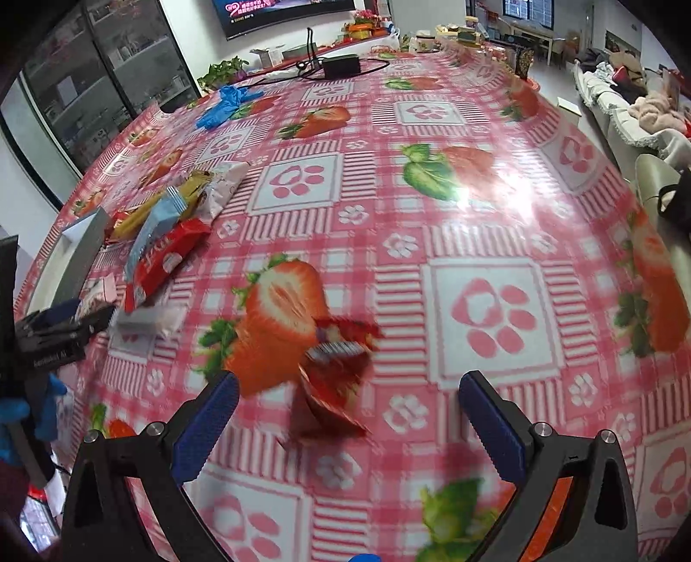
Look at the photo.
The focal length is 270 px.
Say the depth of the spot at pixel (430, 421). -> About 10.4 centimeters.
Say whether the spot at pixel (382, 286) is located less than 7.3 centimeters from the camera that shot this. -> Nope
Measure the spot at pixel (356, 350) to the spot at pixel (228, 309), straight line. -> Estimated: 9.3 centimeters.
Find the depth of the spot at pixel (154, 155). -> Close to 34.0 centimeters.
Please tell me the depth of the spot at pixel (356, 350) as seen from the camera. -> 9.6 centimeters.
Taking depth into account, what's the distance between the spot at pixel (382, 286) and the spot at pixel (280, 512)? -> Somewhere around 12.6 centimeters.
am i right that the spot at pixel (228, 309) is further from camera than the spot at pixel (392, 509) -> Yep
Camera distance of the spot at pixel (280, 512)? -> Approximately 9.0 centimeters.
